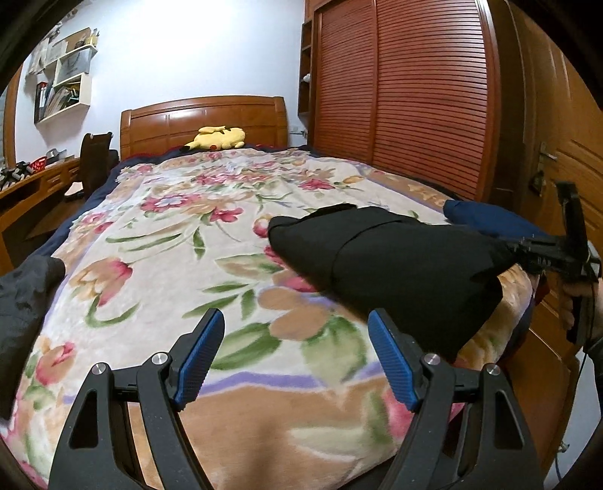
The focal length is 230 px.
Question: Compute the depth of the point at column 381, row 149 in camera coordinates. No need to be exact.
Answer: Approximately 43 inches

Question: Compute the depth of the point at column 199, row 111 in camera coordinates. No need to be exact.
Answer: Approximately 59 inches

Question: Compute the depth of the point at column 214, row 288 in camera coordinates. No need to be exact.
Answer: Approximately 12 inches

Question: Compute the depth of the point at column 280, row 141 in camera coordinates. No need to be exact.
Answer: Approximately 73 inches

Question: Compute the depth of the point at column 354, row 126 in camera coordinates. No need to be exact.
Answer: Approximately 48 inches

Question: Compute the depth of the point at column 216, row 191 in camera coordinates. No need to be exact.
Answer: Approximately 30 inches

